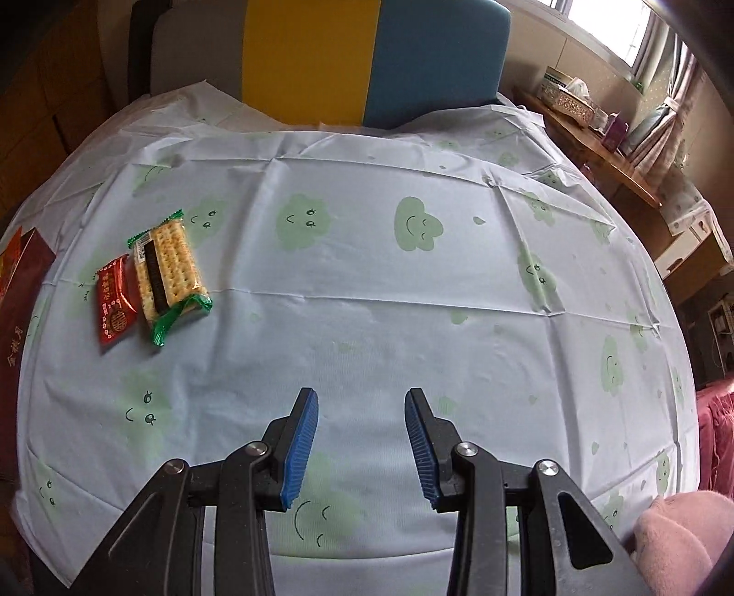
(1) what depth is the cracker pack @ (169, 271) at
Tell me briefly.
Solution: The cracker pack @ (169, 271) sits about 6.5 in away.
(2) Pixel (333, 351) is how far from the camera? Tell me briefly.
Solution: Approximately 6.8 in.
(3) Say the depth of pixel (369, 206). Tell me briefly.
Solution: It's 9.3 in away.
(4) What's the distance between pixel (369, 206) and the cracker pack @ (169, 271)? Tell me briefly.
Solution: Around 6.8 in, point to point.
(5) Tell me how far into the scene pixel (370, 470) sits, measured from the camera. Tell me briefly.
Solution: The depth is 5.5 in.
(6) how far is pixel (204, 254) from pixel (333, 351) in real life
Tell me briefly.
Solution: About 5.1 in.
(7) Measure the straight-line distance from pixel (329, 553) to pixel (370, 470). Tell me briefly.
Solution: Approximately 2.2 in.
